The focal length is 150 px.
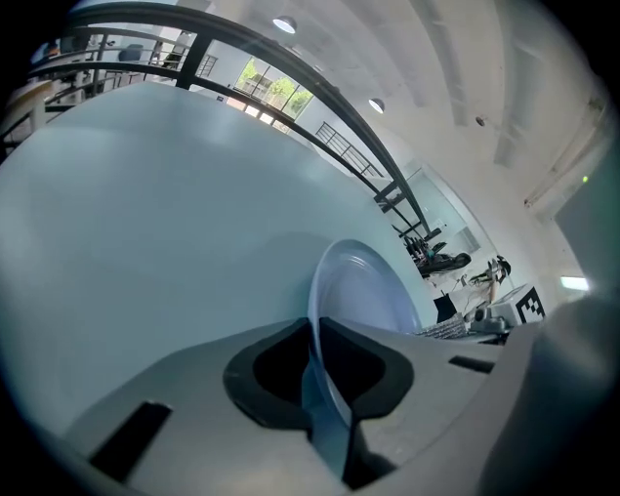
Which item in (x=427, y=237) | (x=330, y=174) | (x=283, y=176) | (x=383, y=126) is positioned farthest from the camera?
(x=383, y=126)

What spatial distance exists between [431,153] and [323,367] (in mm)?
5309

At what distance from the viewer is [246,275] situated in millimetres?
126

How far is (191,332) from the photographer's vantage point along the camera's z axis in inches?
3.00

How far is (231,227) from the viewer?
0.141 m

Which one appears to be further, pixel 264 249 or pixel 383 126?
pixel 383 126

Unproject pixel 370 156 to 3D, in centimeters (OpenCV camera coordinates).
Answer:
(209.6, -317.0, 441.1)

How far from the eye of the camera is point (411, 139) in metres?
3.327

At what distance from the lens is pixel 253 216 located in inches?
6.66

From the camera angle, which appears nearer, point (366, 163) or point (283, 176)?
point (283, 176)

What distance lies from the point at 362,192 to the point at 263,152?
0.642 metres

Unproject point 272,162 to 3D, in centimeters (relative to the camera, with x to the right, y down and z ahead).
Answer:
(-7.8, -17.8, 27.7)

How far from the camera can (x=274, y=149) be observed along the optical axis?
326 millimetres

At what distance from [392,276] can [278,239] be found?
0.613 ft

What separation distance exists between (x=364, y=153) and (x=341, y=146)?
111.9cm

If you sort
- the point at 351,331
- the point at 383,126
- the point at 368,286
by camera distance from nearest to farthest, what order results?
1. the point at 351,331
2. the point at 368,286
3. the point at 383,126

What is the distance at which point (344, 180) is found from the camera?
628 mm

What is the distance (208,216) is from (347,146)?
20.929ft

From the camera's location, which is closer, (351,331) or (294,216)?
(351,331)

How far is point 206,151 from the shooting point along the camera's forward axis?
169 millimetres

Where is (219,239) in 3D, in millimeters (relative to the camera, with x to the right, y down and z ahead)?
(-85, -8, 126)

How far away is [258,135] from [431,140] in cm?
517.5

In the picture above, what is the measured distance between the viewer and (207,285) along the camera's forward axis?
0.100 meters
